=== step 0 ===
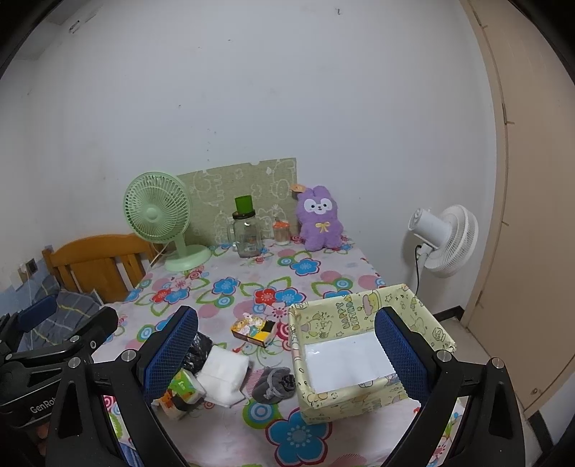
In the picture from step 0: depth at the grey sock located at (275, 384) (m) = 0.24
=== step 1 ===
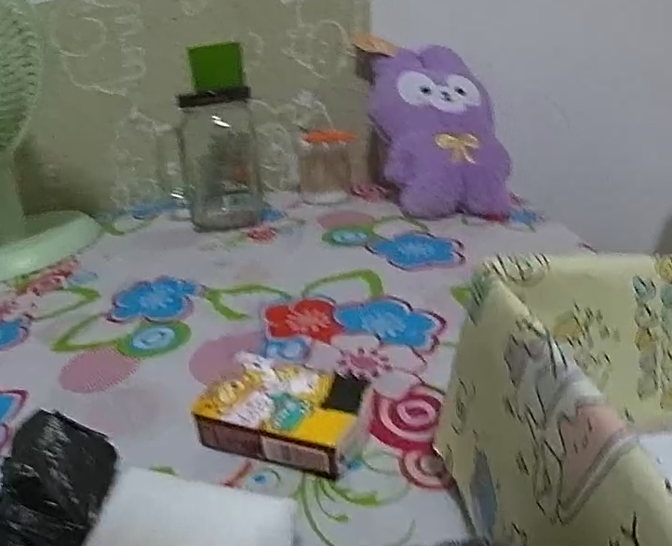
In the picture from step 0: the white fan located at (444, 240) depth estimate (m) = 0.65
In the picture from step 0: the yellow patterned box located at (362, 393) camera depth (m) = 0.17
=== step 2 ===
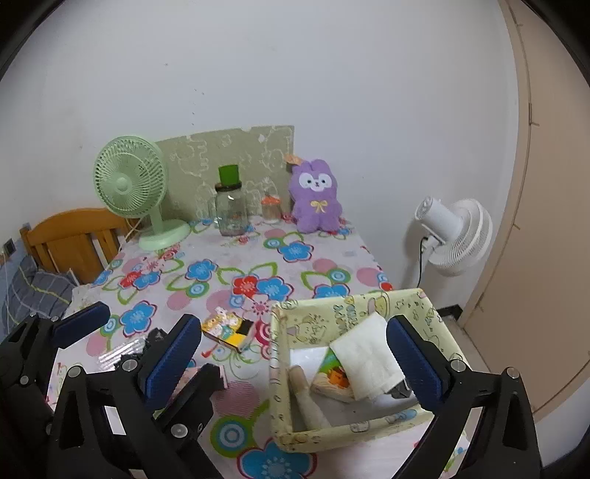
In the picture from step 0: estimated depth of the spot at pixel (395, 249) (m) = 0.88
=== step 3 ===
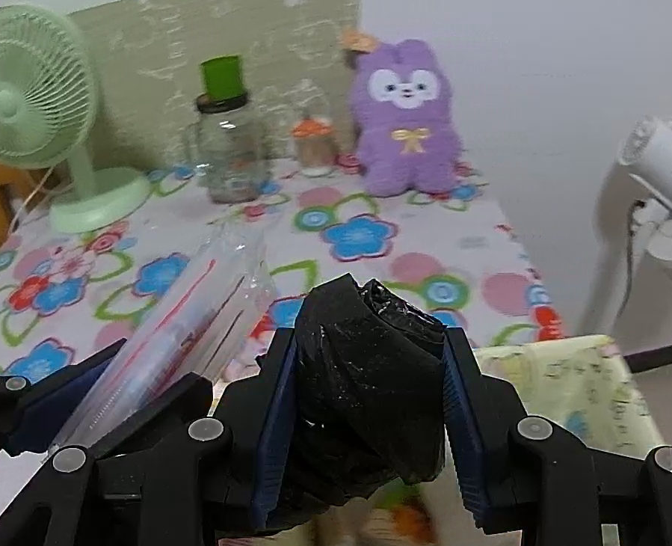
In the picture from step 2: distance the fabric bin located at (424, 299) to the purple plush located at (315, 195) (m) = 0.41
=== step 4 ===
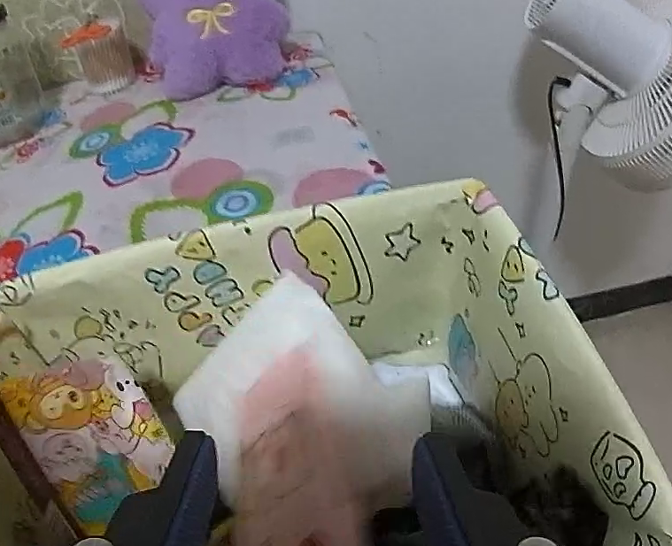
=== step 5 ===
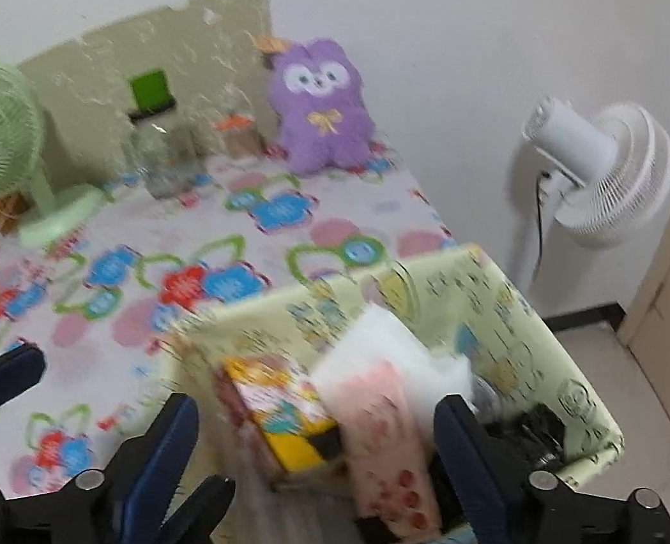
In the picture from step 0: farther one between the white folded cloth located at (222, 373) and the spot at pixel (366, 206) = spot at pixel (366, 206)
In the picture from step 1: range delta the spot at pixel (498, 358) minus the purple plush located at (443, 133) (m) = -0.40
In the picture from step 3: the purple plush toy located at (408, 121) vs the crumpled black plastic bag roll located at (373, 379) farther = purple plush toy
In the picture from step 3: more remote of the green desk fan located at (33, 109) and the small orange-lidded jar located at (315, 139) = small orange-lidded jar
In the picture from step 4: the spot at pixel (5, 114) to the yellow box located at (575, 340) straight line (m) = 0.54
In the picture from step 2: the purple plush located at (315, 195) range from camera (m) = 0.59
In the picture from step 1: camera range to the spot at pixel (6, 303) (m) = 0.44
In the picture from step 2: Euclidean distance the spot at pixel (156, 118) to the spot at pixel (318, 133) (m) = 0.51
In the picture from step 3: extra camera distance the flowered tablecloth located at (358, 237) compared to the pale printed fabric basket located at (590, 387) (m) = 0.27
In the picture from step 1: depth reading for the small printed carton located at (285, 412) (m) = 0.24
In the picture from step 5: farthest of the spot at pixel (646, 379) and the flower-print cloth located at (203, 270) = spot at pixel (646, 379)
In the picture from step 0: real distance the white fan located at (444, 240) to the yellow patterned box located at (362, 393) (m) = 0.70
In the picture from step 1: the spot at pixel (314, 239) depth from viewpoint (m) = 0.53
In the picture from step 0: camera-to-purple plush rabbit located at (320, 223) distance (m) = 0.67
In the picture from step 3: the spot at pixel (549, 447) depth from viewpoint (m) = 0.07
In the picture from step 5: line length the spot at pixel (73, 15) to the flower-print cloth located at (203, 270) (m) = 0.51
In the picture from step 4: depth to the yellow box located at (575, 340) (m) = 0.14
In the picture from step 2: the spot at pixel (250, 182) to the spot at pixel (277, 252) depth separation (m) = 0.14
